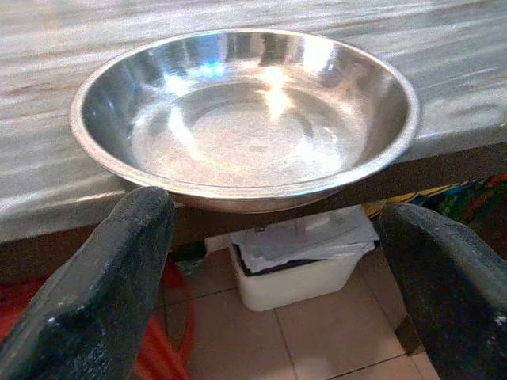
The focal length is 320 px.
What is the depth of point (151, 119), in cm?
19.3
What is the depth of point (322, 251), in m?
0.689
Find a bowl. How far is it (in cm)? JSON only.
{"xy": [246, 118], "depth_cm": 19.2}
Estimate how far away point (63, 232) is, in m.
0.146
